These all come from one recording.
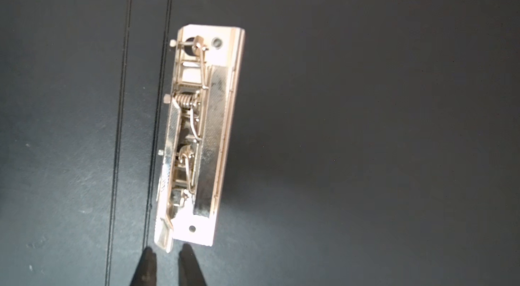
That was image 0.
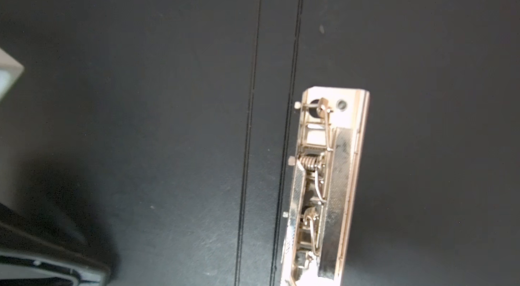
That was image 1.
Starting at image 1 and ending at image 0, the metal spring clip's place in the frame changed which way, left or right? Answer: left
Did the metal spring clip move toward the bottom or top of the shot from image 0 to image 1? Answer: bottom
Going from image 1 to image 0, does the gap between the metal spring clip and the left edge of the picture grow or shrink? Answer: shrink
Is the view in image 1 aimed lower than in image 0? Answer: no
